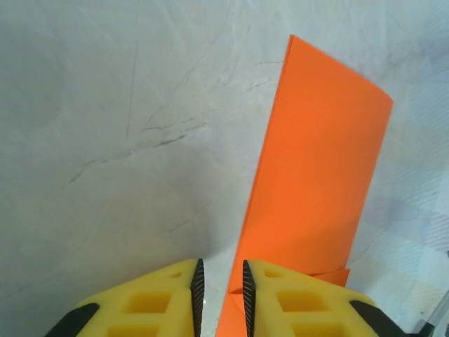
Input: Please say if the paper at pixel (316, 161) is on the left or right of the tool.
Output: right
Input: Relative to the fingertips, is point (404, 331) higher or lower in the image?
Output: lower
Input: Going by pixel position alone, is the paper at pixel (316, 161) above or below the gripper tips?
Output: above
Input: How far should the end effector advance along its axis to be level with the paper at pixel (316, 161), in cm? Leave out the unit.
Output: 4.6
